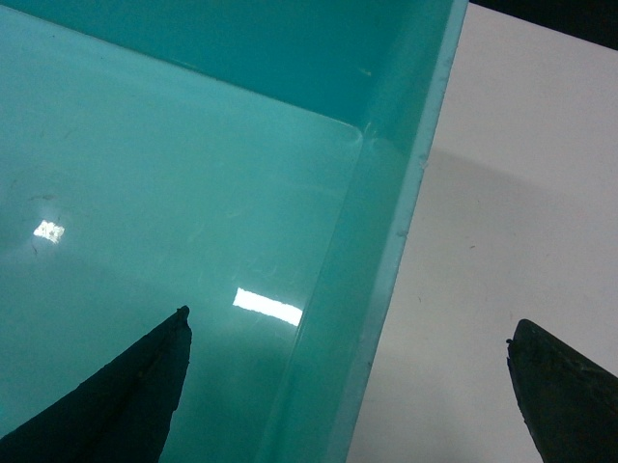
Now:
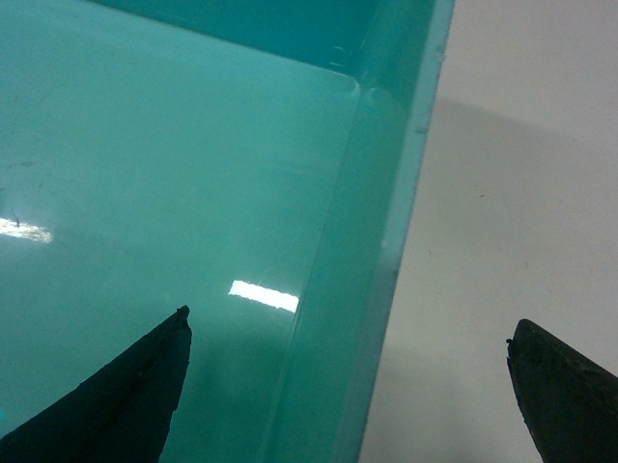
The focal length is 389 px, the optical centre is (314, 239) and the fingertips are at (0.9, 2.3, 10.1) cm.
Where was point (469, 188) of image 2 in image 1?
[461, 239]
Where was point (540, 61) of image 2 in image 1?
[536, 118]
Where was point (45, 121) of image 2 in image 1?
[65, 156]
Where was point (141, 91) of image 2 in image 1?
[157, 131]
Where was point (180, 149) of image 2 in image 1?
[191, 188]
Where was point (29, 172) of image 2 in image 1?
[49, 205]
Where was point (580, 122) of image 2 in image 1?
[571, 178]
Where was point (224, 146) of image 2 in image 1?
[233, 186]
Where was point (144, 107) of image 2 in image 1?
[159, 147]
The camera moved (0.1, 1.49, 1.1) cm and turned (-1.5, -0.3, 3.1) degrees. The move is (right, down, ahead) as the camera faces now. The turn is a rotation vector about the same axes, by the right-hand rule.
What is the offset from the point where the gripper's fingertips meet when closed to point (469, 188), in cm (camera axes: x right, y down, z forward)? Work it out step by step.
In image 1: (461, 239)
Lens distortion: small
With the camera's turn undone = (461, 239) rotated by (1.5, 0.3, -3.1) degrees = (463, 221)
Disparity in y = 221 - 188 = 33 px
Pixels from centre = 221 - 239 = -18 px
Depth = (focal length * move down - pixels from centre * move ahead) / disparity = (389 * 1.49 - (-18) * 1.1) / 33 = (579.61 - (-19.8)) / 33 = 599.41 / 33 = 18.2 cm
Right of the camera = (x - centre x) * depth / focal length = (469 - 314) * 18.2 / 389 = 7.3 cm
Down from the camera = (y - centre y) * depth / focal length = (188 - 239) * 18.2 / 389 = -2.4 cm
Offset = (right, down, depth) - fingertips = (7.3, -2.4, 18.2) - (0.9, 2.3, 10.1) = (6.4, -4.7, 8.1) cm
Between the fingers? no
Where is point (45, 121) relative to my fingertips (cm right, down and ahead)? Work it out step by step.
In image 1: (65, 156)
Lens distortion: small
With the camera's turn undone = (65, 156) rotated by (1.5, 0.3, -3.1) degrees = (62, 159)
Disparity in y = 159 - 121 = 38 px
Pixels from centre = 159 - 239 = -80 px
Depth = (focal length * move down - pixels from centre * move ahead) / disparity = (389 * 1.49 - (-80) * 1.1) / 38 = (579.61 - (-88)) / 38 = 667.61 / 38 = 17.6 cm
Right of the camera = (x - centre x) * depth / focal length = (45 - 314) * 17.6 / 389 = -12.2 cm
Down from the camera = (y - centre y) * depth / focal length = (121 - 239) * 17.6 / 389 = -5.3 cm
Offset = (right, down, depth) - fingertips = (-12.2, -5.3, 17.6) - (0.9, 2.3, 10.1) = (-13.1, -7.6, 7.5) cm
Between the fingers? no
